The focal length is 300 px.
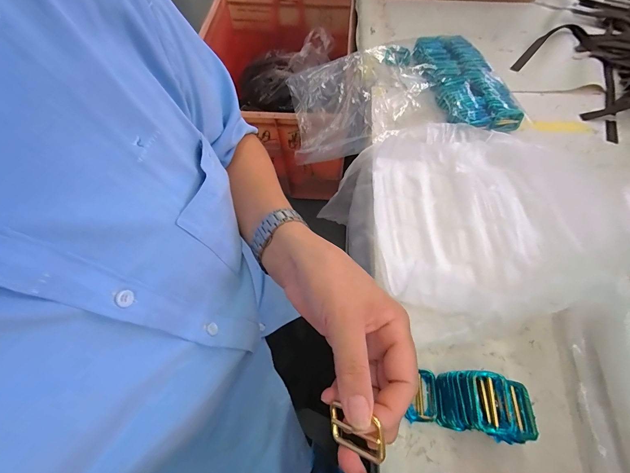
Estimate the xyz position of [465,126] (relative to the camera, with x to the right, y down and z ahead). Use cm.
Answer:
(22.6, -16.5, 44.5)

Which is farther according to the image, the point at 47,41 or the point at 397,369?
the point at 397,369

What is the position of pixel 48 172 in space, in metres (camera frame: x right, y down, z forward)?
(-0.132, -0.032, 0.145)

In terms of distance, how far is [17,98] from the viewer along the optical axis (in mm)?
134

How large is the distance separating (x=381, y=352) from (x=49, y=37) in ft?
0.896

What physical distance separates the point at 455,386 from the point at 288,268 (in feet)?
0.610

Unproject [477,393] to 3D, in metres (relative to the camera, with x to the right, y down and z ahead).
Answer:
(0.138, 0.133, 0.252)

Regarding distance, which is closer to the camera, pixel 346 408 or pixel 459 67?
pixel 346 408

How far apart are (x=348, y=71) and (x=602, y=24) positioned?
53.9 centimetres

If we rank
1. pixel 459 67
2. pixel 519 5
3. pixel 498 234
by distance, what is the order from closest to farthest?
pixel 498 234 → pixel 459 67 → pixel 519 5

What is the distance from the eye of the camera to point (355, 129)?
1.675 feet

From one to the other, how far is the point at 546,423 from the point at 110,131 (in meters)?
0.437

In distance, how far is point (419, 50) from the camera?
544mm

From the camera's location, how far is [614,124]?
1.567 ft

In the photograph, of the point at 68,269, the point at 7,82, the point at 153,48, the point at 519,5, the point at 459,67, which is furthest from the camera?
the point at 519,5

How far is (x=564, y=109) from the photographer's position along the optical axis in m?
0.514

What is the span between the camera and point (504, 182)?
1.292 ft

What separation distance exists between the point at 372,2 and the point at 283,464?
0.915 meters

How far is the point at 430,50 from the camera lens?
0.529 m

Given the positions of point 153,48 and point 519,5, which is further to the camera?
point 519,5

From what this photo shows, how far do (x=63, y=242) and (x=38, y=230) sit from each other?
1.2 centimetres

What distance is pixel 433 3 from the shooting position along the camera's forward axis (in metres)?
0.669

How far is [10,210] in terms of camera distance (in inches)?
5.29
